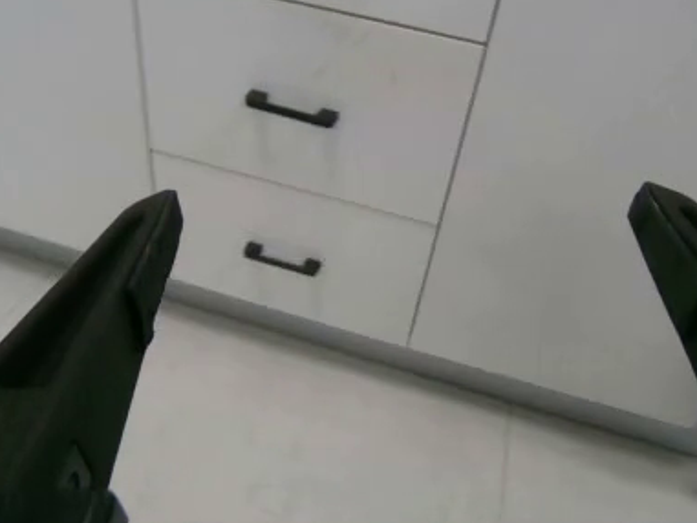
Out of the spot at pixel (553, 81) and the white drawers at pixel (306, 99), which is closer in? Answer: spot at pixel (553, 81)
